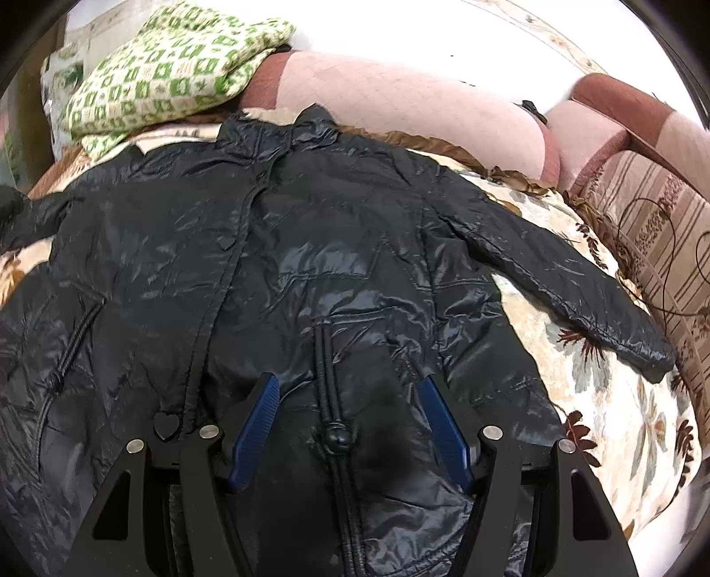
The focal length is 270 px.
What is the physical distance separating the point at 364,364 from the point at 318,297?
0.060 metres

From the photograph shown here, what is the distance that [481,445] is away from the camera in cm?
6.8

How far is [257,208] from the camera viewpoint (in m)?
0.242

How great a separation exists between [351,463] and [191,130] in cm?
60.1

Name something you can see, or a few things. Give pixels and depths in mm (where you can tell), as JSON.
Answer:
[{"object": "floral bedspread", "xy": [590, 377]}, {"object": "pink cushions", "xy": [413, 107], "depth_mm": 431}, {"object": "green patterned blanket", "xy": [178, 71]}]

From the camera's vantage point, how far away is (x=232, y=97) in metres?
0.365

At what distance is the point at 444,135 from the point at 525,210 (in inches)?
8.72

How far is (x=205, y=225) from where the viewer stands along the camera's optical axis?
215 mm

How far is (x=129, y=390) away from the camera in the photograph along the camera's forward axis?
0.115m

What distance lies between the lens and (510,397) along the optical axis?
15.9cm

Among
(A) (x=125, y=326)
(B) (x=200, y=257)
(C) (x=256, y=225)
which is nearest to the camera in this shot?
(A) (x=125, y=326)

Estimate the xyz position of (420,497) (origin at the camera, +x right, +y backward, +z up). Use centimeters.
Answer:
(3.7, -11.5, -10.1)

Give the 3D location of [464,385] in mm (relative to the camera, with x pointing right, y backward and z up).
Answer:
(80, -175, -56)

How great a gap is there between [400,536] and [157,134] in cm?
70.2

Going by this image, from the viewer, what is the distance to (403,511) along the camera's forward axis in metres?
0.109

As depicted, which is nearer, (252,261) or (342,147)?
(252,261)

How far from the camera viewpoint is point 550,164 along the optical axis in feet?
1.619

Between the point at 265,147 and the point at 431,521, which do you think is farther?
the point at 265,147
